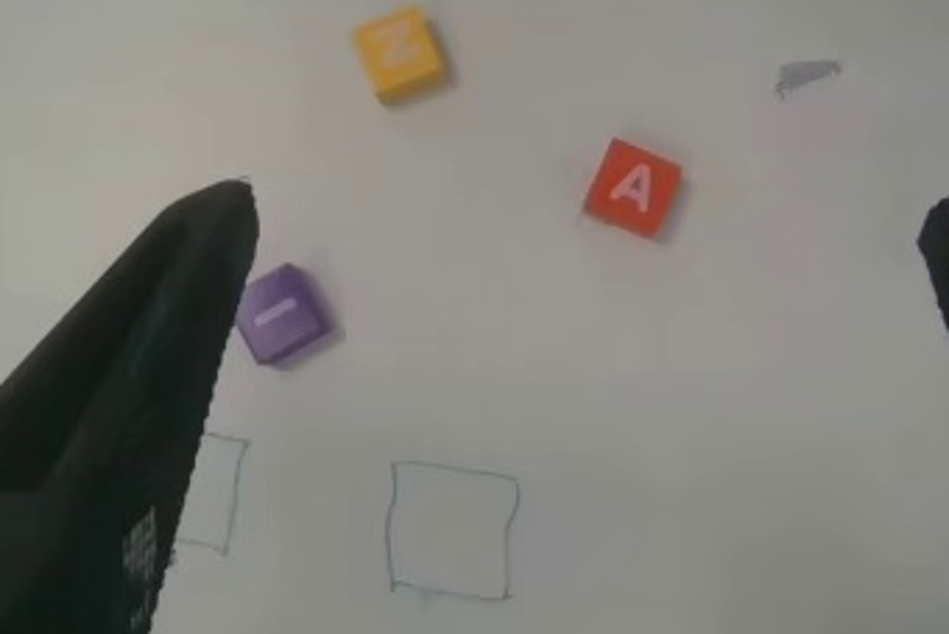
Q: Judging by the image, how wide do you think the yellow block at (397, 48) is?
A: 29 millimetres
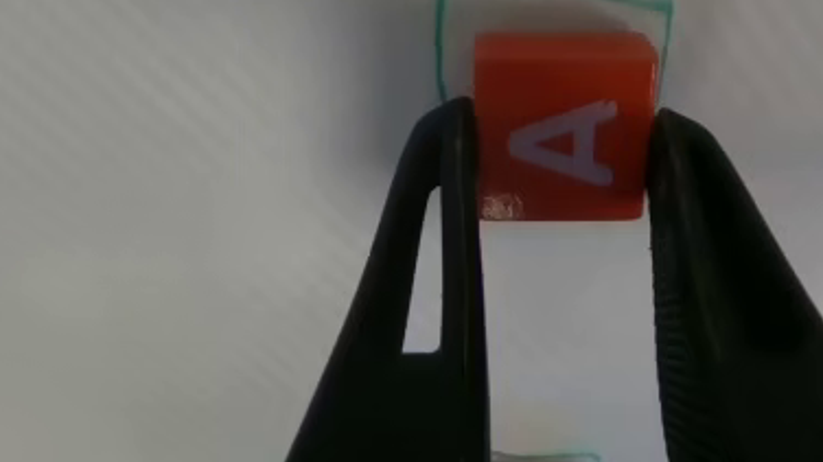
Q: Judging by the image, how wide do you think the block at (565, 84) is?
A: 28 millimetres
